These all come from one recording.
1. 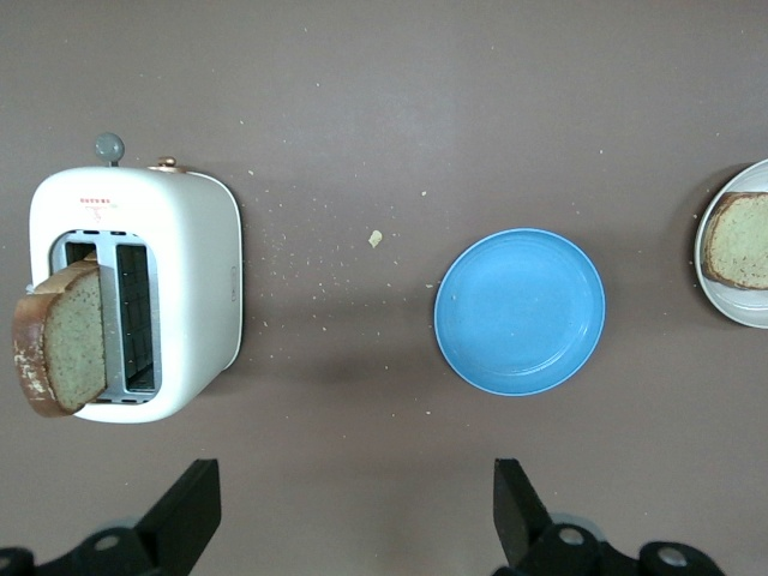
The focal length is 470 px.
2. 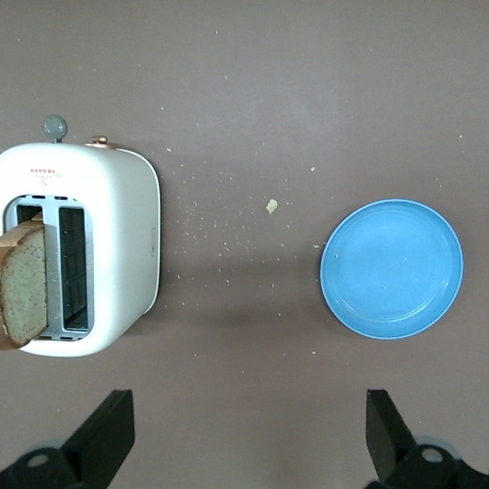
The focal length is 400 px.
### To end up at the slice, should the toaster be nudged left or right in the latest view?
left

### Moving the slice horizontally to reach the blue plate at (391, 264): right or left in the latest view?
right

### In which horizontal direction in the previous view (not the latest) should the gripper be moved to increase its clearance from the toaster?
right

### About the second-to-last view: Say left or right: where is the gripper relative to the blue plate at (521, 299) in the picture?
left

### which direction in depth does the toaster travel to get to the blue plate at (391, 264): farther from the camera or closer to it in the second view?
farther

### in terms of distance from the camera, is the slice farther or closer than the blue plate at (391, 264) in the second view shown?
closer

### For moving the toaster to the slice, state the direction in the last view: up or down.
down

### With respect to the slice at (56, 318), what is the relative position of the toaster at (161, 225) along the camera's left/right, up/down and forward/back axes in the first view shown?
5.4 cm to the right, 7.3 cm up, 4.4 cm forward

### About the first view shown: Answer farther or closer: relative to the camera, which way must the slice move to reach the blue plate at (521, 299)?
farther

